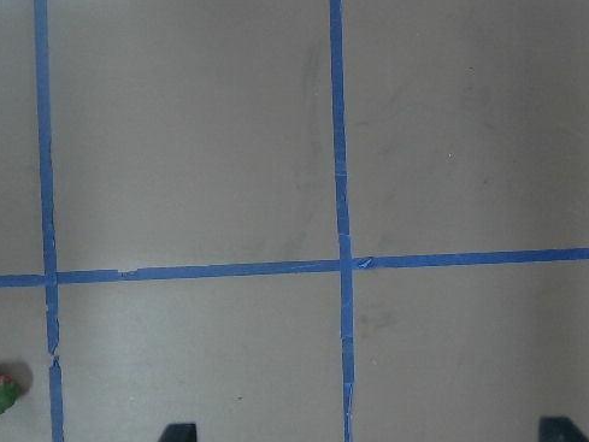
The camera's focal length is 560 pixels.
(1) Please tell me the depth of point 228,206 as seen from the camera. In cm, please.
Solution: 46.7 cm
(2) How much distance separates the camera from point 341,43? In cm, please.
Solution: 46.8 cm
(3) Estimate depth: point 278,265. In cm, please.
Solution: 46.8 cm
